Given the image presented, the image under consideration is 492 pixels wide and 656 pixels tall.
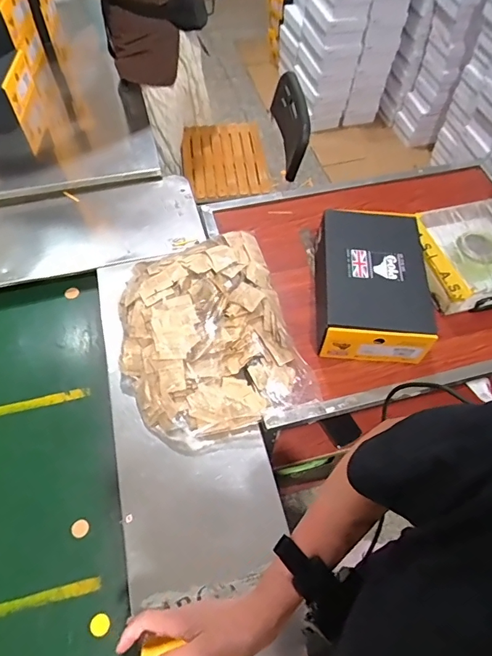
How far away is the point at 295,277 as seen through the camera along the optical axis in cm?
105.0

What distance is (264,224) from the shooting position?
1.116 m

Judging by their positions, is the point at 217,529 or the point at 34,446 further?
the point at 34,446

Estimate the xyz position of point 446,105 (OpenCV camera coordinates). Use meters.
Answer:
(0.869, -0.962, 1.922)

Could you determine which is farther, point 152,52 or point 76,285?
point 152,52

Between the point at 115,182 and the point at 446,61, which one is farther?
the point at 446,61

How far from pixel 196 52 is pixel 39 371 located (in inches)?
44.49

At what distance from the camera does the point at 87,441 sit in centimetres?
87.6

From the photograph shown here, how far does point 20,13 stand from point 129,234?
32.90 inches

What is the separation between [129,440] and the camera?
0.830 m

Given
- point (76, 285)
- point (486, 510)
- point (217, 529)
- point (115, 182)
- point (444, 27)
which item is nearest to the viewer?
point (486, 510)

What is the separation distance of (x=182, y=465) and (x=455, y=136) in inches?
73.61

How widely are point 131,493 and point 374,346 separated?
52.1 centimetres

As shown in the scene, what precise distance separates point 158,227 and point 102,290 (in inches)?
9.25

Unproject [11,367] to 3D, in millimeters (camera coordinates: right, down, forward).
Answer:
(-520, 88, 984)

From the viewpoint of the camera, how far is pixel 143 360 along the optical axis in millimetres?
851

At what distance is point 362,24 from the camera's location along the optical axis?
1972 millimetres

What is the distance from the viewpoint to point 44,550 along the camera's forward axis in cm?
77.9

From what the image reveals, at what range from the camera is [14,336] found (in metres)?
1.026

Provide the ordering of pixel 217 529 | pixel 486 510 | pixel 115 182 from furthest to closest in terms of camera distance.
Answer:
pixel 115 182 → pixel 217 529 → pixel 486 510

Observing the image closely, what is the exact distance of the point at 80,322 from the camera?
1.034 metres

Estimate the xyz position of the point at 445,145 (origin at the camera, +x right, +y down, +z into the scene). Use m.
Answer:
(0.911, -0.835, 2.027)

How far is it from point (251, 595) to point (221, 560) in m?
0.337
